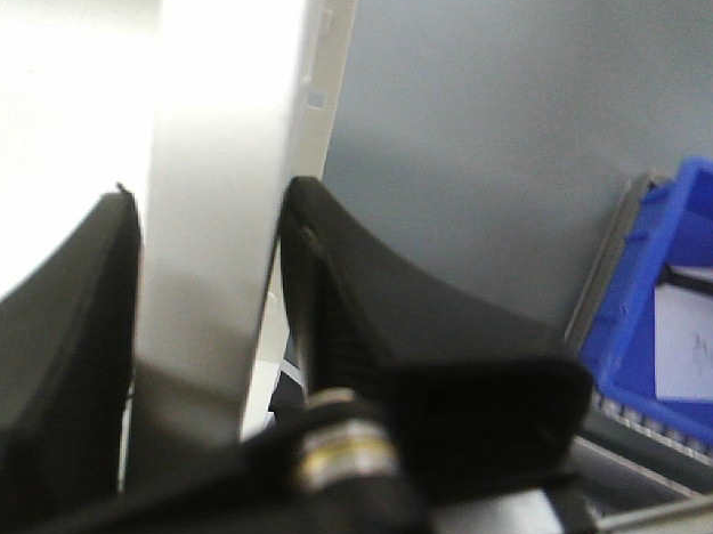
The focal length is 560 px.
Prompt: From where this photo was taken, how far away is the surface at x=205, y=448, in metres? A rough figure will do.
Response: I'd estimate 0.10 metres.

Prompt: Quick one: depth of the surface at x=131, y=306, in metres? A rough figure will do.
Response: Depth: 0.10 metres.

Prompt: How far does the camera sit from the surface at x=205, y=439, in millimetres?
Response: Estimated at 102 millimetres.

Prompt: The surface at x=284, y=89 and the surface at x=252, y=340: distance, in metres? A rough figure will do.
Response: My estimate is 0.04 metres.

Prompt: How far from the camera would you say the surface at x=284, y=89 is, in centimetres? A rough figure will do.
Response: It's 9 centimetres away.

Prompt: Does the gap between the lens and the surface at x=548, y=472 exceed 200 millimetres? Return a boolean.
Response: False

